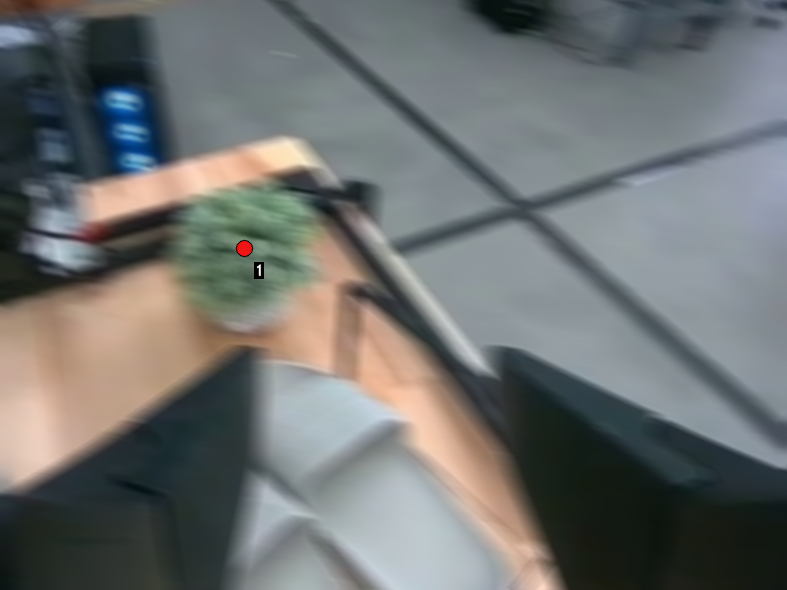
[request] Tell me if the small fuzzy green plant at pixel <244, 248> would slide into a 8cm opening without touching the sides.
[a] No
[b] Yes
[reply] a
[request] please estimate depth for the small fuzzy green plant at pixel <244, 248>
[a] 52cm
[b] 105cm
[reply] a
